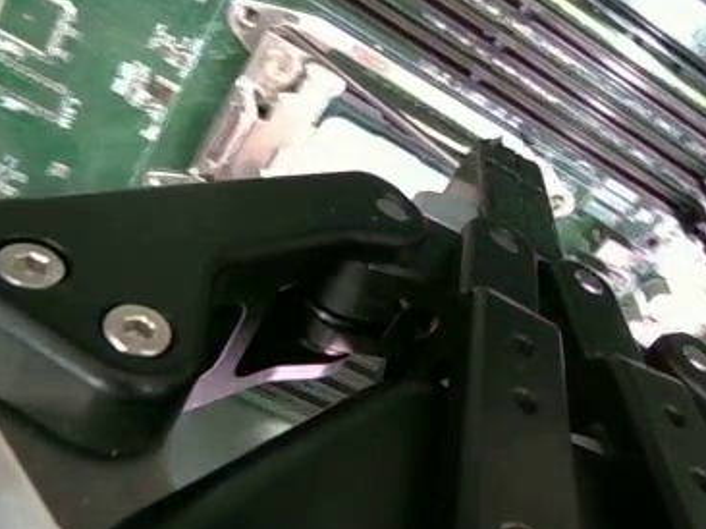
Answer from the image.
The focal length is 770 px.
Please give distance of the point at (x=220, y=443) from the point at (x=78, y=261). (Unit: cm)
Around 18.2 cm
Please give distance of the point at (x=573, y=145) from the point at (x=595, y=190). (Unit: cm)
Around 1.6 cm
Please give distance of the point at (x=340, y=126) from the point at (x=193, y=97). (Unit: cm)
Around 4.0 cm
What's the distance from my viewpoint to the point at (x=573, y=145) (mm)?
Around 195 mm
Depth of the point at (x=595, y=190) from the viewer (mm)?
Around 204 mm
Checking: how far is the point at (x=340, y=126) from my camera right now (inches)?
Around 7.5 in
